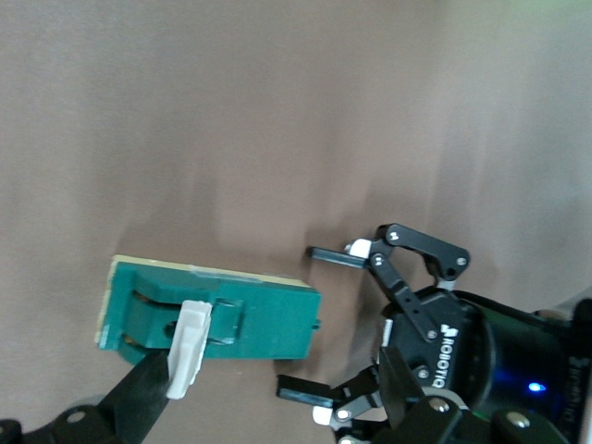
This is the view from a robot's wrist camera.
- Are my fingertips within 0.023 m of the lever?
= no
